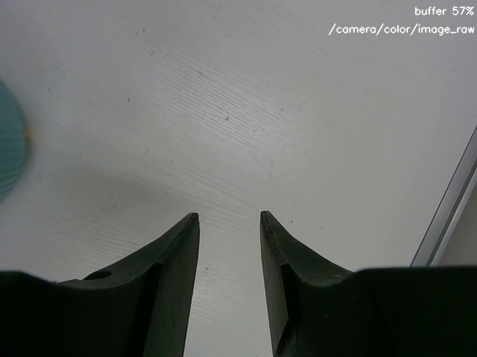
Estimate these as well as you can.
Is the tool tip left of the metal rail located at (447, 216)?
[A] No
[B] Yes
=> B
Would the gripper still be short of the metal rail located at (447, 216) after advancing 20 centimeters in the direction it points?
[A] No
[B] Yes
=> A
